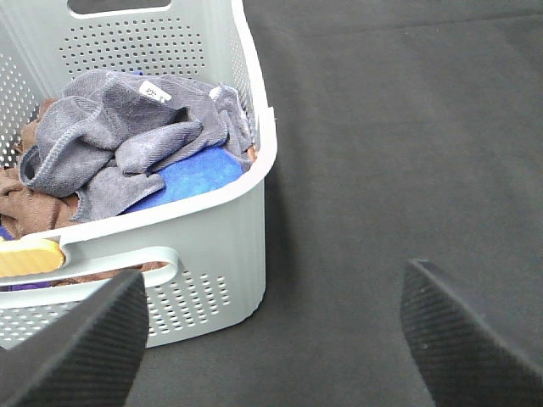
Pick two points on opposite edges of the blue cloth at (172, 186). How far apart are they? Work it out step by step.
True size ≈ 10.8 cm
Opposite edges: (131, 206), (234, 158)
Apparent size = √((234 − 131)² + (206 − 158)²) = 114 px
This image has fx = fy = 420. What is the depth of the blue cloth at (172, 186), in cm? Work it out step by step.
Distance = focal length × true size ÷ apparent size = 420 × 10.8 ÷ 114 = 39.8 cm
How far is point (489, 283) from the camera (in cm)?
39.0
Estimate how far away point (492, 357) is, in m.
0.077
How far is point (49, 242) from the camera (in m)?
0.208
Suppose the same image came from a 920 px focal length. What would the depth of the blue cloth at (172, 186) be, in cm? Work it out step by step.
Distance = focal length × true size ÷ apparent size = 920 × 10.8 ÷ 114 = 87.2 cm
